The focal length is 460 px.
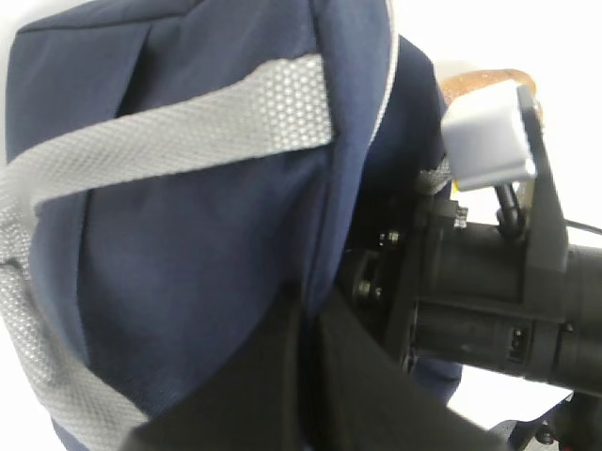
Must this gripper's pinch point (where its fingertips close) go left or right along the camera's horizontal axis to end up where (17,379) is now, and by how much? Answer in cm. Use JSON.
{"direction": "left", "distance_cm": 15.3}

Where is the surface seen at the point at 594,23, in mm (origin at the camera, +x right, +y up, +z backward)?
(291, 186, -462)

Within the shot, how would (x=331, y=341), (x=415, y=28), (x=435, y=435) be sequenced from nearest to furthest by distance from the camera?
(x=435, y=435)
(x=331, y=341)
(x=415, y=28)

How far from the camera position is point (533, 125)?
0.543 ft

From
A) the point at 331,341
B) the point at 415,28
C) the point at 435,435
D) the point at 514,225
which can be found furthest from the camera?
the point at 415,28

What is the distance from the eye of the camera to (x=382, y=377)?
76mm

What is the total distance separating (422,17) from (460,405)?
0.339m

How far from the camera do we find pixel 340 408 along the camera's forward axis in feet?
0.216

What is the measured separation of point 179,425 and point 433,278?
0.133m

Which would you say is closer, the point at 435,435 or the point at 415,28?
the point at 435,435

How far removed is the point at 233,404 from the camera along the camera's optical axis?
0.216 ft

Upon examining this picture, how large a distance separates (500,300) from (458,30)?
28.2 cm

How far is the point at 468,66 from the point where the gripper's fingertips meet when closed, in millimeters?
334

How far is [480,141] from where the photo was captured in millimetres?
167

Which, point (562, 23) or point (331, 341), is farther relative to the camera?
point (562, 23)

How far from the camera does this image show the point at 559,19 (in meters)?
0.435

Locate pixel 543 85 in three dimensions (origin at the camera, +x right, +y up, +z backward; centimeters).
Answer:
(22.2, 11.5, -42.9)

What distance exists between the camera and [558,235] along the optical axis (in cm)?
16.3

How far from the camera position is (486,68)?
395mm

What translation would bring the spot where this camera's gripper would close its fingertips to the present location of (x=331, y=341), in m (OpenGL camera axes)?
(0.004, 0.007, 0.032)

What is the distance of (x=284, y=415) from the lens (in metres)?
0.063

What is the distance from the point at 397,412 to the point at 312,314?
0.040 metres

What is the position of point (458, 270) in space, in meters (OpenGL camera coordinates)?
(0.059, -0.023, -0.174)

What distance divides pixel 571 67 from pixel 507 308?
0.380m

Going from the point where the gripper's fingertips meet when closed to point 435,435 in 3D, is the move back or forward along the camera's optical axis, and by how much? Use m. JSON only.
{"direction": "back", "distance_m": 0.063}

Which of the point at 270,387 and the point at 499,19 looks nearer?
the point at 270,387
